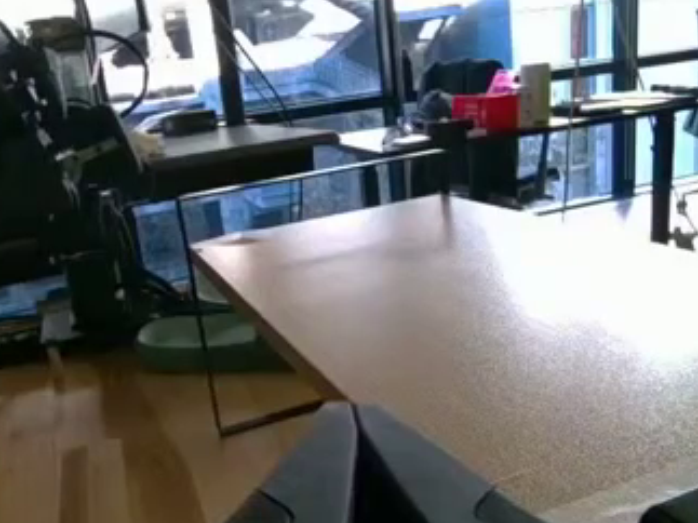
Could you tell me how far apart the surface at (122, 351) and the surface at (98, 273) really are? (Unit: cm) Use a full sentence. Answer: The segment joining the surface at (122, 351) and the surface at (98, 273) has a length of 8.6 cm.
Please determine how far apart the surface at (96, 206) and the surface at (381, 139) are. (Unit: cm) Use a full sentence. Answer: A straight line from the surface at (96, 206) to the surface at (381, 139) would be 194.3 cm long.
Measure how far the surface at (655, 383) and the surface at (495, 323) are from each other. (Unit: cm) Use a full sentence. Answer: The surface at (655, 383) and the surface at (495, 323) are 7.7 cm apart.
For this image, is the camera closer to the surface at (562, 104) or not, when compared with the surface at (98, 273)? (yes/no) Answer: No
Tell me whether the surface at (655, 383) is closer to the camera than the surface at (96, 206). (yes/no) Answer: Yes
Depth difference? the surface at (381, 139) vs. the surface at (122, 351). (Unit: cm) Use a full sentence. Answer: Compared with the surface at (122, 351), the surface at (381, 139) is farther from the lens by 185.3 cm.
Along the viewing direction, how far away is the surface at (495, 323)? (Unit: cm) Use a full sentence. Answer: The surface at (495, 323) sits 29.8 cm from the camera.
